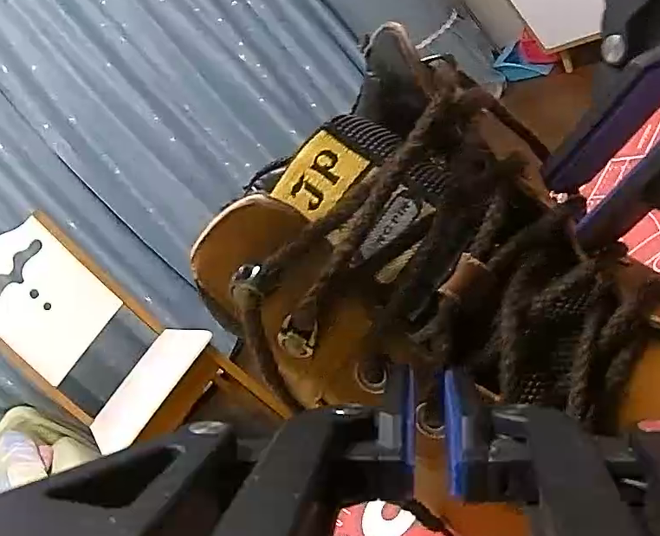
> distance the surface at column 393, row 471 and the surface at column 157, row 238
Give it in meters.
2.336 m
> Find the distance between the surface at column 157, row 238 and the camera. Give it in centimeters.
233.9 cm
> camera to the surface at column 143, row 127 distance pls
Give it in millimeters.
2312 mm
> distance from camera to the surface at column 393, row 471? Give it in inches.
3.9 in
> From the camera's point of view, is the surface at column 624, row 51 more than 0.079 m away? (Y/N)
Y
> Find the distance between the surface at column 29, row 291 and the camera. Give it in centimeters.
172.0 cm
